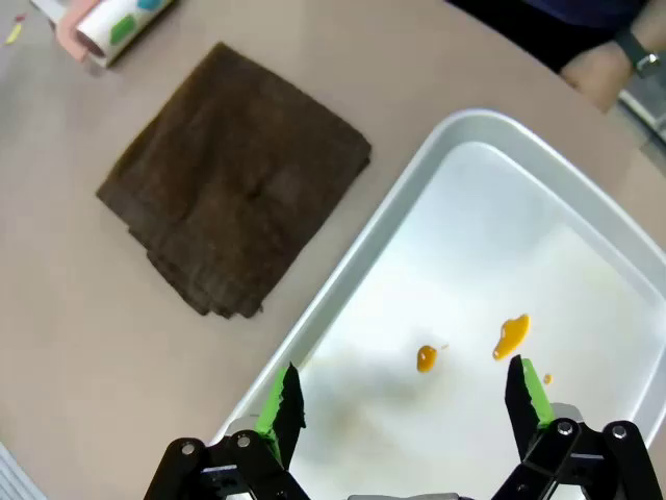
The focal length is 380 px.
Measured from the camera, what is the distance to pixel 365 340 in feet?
0.787

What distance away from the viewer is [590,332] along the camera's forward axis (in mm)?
237

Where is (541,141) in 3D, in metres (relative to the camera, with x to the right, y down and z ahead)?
(0.155, -0.087, 0.236)

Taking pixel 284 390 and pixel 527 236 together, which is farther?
pixel 527 236

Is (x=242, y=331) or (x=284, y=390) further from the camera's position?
(x=242, y=331)

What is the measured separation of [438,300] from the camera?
243 mm

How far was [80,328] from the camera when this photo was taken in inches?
9.60

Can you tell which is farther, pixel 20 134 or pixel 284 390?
pixel 20 134

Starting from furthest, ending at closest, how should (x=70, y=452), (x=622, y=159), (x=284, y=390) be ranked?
(x=622, y=159) → (x=70, y=452) → (x=284, y=390)

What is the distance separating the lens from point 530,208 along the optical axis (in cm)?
25.2

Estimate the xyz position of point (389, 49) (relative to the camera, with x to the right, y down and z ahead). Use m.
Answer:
(0.051, -0.174, 0.276)

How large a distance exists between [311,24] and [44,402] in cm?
38.9

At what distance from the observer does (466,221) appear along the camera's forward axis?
0.825 feet

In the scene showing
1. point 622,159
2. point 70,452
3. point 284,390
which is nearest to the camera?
point 284,390

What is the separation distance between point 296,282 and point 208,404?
0.334ft

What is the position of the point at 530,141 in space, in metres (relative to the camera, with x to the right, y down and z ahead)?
(0.147, -0.087, 0.239)

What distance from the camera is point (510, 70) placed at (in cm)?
27.3

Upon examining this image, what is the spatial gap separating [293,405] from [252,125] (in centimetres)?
20.6

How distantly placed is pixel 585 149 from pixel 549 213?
0.078 metres

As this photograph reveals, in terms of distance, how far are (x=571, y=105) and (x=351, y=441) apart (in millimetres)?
327

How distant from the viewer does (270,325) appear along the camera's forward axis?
242 millimetres

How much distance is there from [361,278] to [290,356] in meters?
0.067

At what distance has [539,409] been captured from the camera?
0.297 ft
